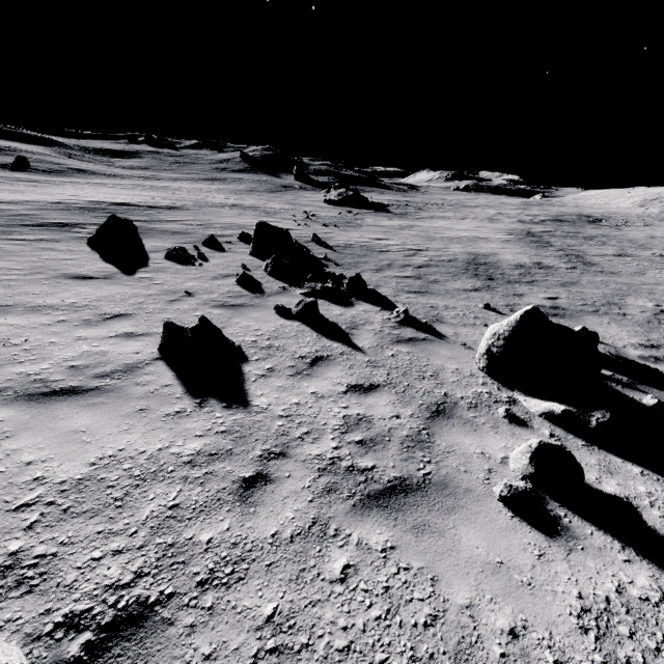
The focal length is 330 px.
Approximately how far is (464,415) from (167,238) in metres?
14.8

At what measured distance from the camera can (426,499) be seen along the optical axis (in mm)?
3184

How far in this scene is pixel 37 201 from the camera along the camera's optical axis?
822 inches

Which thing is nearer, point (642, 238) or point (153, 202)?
point (153, 202)

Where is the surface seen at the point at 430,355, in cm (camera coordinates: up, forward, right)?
(-45, 639, 189)

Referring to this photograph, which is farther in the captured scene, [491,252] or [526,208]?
[526,208]

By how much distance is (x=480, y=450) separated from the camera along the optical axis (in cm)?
398

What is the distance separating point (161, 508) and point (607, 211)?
7499 cm

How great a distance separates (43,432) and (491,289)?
12350mm

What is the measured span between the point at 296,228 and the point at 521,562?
20.4m

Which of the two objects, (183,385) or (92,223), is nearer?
(183,385)

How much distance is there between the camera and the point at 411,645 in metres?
2.08

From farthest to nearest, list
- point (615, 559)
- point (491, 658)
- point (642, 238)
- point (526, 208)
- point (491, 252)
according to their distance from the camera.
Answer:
1. point (526, 208)
2. point (642, 238)
3. point (491, 252)
4. point (615, 559)
5. point (491, 658)

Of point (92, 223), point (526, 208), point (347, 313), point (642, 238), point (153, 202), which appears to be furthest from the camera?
point (526, 208)

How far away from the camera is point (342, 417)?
4273 mm

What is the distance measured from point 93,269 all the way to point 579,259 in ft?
75.8

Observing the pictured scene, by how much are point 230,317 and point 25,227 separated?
13.3 metres

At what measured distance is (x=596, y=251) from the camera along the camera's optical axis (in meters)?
22.0

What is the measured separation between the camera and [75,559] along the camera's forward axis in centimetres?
230

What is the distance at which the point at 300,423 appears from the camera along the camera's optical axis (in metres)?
4.04

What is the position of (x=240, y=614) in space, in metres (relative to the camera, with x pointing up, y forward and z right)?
(-1.81, 2.12, -0.59)

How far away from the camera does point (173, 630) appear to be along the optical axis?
2.01 m

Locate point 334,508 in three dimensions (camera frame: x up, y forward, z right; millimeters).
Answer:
(-1575, 2955, 23)
